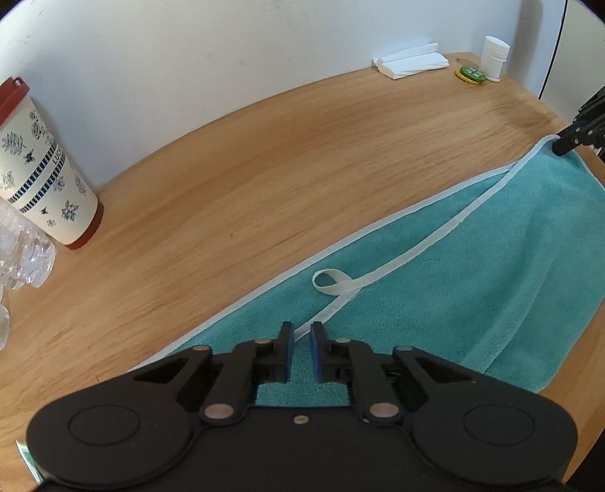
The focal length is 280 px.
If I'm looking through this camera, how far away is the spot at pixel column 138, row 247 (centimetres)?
Approximately 22.0 cm.

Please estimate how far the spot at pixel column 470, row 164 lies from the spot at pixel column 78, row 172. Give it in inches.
My estimate is 16.1 in.

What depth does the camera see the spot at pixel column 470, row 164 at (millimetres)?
215 mm from the camera.

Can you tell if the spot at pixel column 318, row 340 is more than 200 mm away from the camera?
No

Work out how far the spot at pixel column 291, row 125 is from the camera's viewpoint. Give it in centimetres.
Looks like 26.4 cm.

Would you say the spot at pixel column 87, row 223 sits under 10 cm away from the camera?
No

